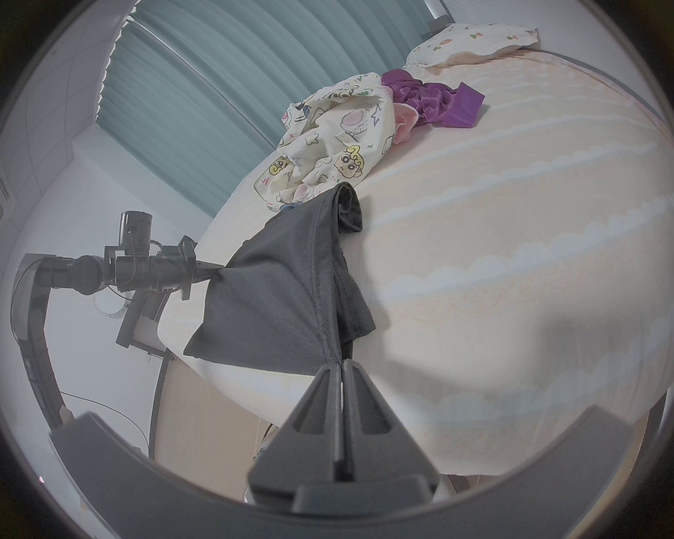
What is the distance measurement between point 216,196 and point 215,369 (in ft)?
8.398

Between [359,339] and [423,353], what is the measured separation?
0.043m

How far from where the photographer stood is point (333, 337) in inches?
4.21

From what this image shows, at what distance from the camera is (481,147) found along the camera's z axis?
0.448ft

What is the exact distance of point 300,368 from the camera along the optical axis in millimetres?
128

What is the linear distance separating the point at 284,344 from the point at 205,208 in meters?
2.952

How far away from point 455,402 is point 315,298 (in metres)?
0.104

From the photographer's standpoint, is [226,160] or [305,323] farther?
[226,160]

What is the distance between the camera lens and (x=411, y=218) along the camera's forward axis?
0.489ft

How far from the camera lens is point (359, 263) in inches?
6.22

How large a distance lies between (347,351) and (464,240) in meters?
0.111

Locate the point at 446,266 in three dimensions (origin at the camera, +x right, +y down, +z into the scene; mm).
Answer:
(74, -2, 111)

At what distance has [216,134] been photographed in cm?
134.5

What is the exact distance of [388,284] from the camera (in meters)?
0.131

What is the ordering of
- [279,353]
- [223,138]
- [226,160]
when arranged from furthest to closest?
1. [226,160]
2. [223,138]
3. [279,353]

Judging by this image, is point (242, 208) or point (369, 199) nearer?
point (369, 199)

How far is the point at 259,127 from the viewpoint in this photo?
52.07 inches

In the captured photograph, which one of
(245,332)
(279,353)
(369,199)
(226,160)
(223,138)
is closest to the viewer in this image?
(279,353)

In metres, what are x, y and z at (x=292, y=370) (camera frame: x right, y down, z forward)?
(-0.036, 0.080, 0.133)

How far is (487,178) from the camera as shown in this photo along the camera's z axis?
0.119m

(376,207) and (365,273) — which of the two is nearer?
(365,273)

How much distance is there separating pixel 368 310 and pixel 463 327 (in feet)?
0.200

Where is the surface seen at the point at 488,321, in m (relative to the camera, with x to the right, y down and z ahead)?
(0.083, 0.028, 0.080)
